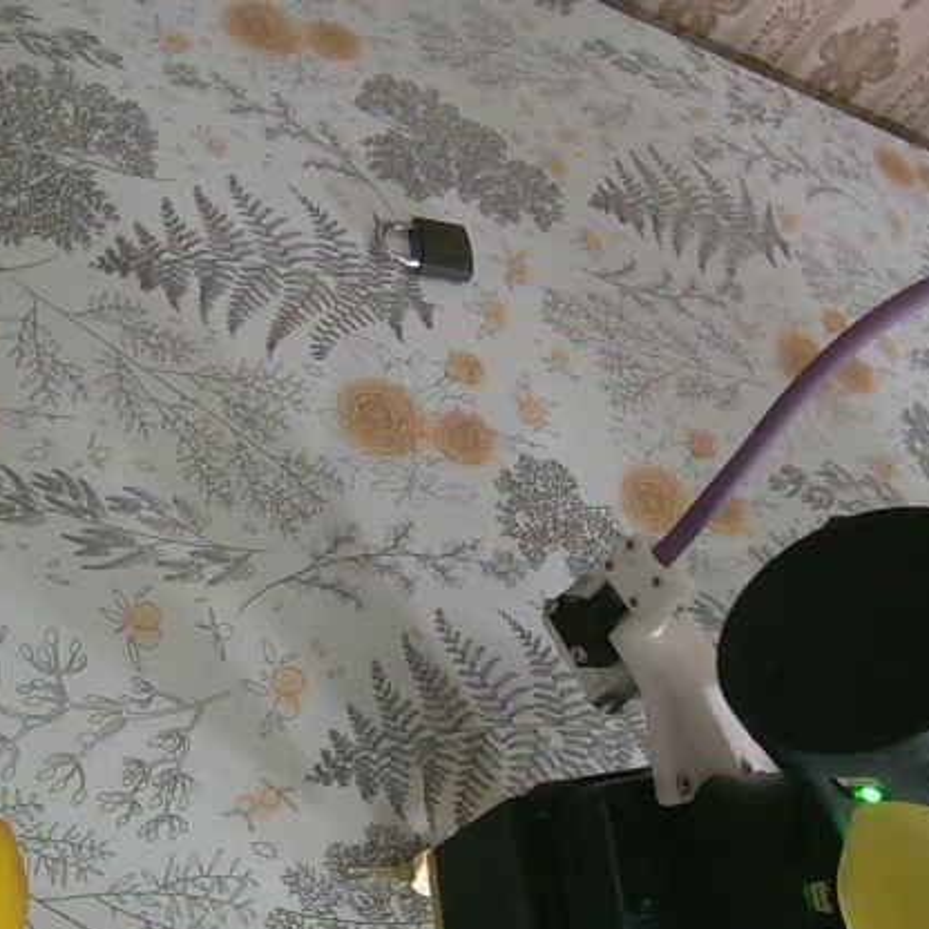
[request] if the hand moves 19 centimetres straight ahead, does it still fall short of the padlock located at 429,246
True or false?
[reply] true
